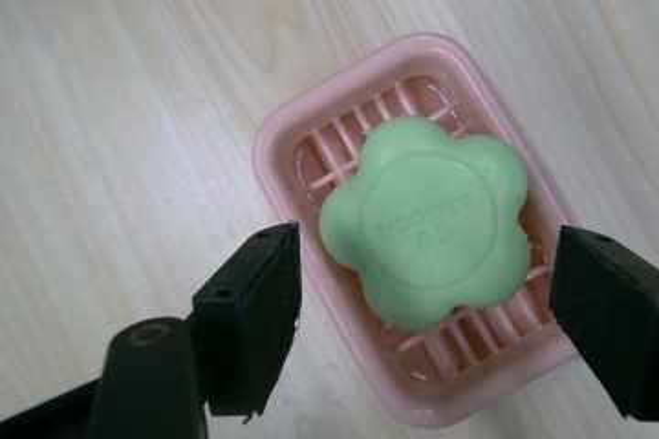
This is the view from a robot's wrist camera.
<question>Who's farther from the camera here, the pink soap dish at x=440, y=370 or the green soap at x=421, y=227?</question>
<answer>It would be the pink soap dish.</answer>
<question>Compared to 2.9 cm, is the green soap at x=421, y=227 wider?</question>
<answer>yes</answer>
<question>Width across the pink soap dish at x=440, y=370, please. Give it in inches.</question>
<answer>Just about 3.3 in.</answer>
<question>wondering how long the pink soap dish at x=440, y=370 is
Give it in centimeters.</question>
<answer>12.1 cm.</answer>
